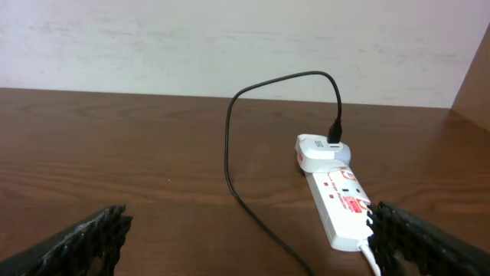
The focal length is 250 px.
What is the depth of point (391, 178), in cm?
38.4
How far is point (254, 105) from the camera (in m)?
0.586
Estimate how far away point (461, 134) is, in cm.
50.9
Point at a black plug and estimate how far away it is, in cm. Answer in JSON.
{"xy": [335, 129], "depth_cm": 34.9}
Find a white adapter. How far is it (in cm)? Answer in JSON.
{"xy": [324, 157], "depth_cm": 33.6}
